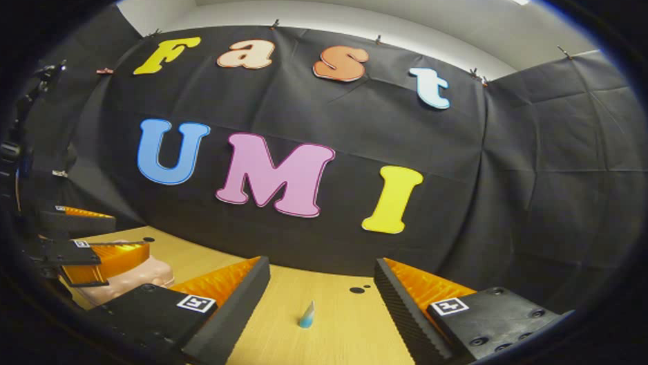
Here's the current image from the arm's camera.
Q: Distance between point <424, 259> and point <434, 260> please
[centimetres] Tell me briefly.
A: The distance of point <424, 259> from point <434, 260> is about 6 cm.
Q: How much is the distance from point <213, 145> to point <176, 291> (centimetres)? Answer in a sentence.
A: In the real scene, point <213, 145> and point <176, 291> are separated by 73 cm, point to point.
Q: Next, the distance between point <436, 99> and point <227, 124>. [centimetres] Tell me briefly.
A: As the crow flies, point <436, 99> to point <227, 124> is 83 cm.
Q: how far away is point <436, 99> from the camera in this shot
[centimetres] Tell me briefly.
A: The camera sees point <436, 99> at a depth of 71 cm.
Q: which one is more distant point <176, 291> or point <243, 194>
Answer in a sentence.
A: Out of point <176, 291> and point <243, 194>, the one further from the camera is point <243, 194>.
Q: Say the depth of point <424, 259>. [centimetres] Tell me briefly.
A: From the lens, point <424, 259> is about 74 cm away.
Q: Taking 140 cm as the threshold, is point <213, 145> beyond it from the camera? Answer yes or no.
A: no
Q: So how far away from us is point <227, 124> in this picture (centimetres)? Tell me briefly.
A: The image puts point <227, 124> at a depth of 68 cm.
